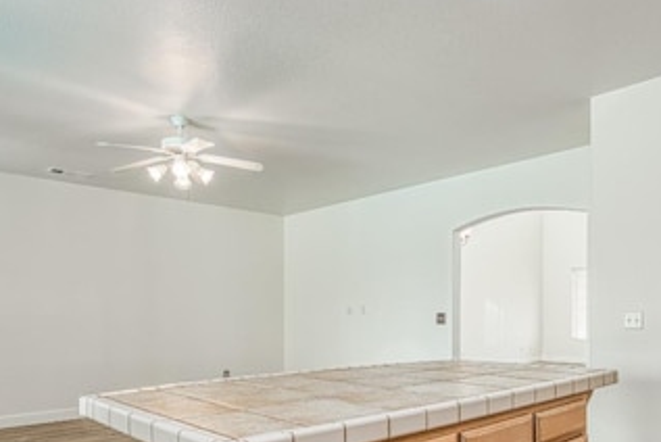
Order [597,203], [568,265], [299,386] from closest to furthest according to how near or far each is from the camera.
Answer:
1. [299,386]
2. [597,203]
3. [568,265]

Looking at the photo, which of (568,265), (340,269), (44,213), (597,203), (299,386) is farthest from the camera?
(568,265)

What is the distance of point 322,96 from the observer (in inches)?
155

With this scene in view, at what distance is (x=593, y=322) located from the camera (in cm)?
364

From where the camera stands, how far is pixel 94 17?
2.95 metres

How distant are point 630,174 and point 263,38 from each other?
2.43 meters

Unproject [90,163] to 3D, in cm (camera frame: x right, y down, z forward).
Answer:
(-231, -51, 568)

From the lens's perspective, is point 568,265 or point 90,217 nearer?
point 90,217

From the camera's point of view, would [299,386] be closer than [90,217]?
Yes

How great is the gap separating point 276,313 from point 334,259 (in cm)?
136

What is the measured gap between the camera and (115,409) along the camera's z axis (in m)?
1.51

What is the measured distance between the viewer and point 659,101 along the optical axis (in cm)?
349

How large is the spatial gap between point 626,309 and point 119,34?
3.39 m

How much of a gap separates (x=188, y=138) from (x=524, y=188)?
3149 millimetres

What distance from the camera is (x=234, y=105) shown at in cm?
407

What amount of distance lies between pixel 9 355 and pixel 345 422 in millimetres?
5761

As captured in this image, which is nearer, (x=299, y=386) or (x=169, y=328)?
(x=299, y=386)

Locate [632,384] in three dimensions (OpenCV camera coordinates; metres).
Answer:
(1.95, 1.06, 3.35)

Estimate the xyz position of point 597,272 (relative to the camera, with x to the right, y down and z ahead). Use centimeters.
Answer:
(182, 36, 365)

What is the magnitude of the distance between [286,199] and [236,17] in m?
4.39

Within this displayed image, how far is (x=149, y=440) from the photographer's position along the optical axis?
51.3 inches

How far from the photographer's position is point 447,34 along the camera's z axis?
305 centimetres

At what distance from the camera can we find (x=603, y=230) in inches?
144
